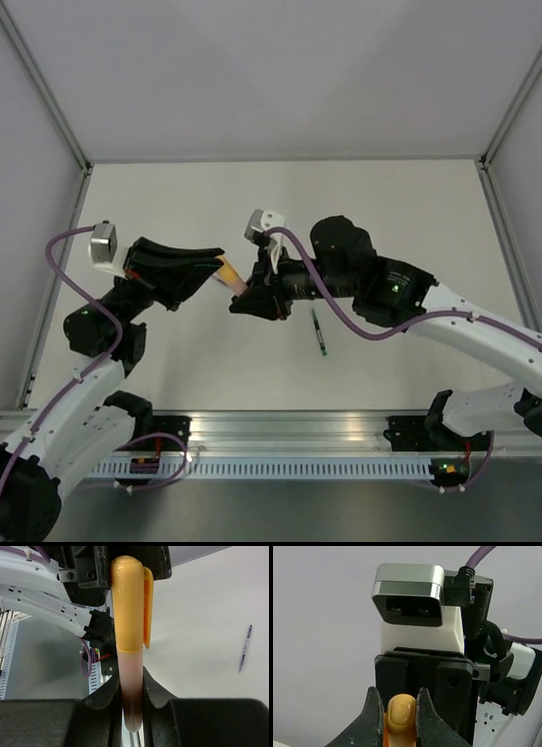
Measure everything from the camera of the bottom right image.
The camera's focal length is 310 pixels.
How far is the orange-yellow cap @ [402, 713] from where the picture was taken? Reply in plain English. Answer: The depth is 12.6 cm.
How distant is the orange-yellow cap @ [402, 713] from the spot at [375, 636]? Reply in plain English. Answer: Around 74.1 cm.
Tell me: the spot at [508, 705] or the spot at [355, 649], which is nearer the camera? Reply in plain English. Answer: The spot at [508, 705] is closest.
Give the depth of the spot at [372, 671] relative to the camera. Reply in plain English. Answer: Maybe 87.3 cm.
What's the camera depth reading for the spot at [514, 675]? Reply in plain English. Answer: I'd estimate 52.8 cm.
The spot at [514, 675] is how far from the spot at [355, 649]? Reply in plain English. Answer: About 47.2 cm apart.
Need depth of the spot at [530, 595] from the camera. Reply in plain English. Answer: I'd estimate 82.7 cm.
